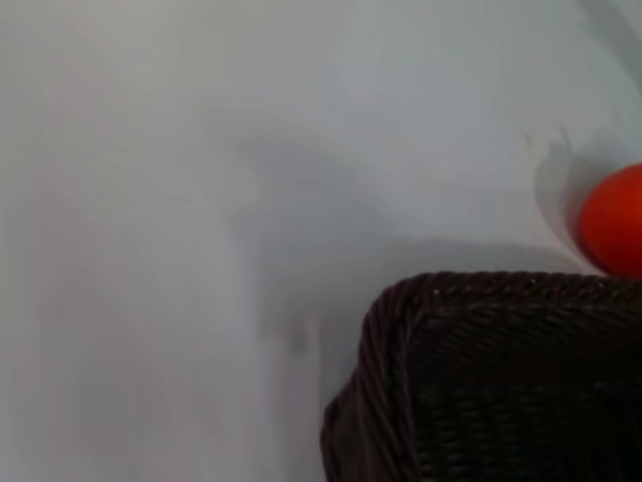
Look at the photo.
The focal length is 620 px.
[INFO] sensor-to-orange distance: 16 inches
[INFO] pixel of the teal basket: Not visible
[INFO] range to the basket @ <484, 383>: 13 inches
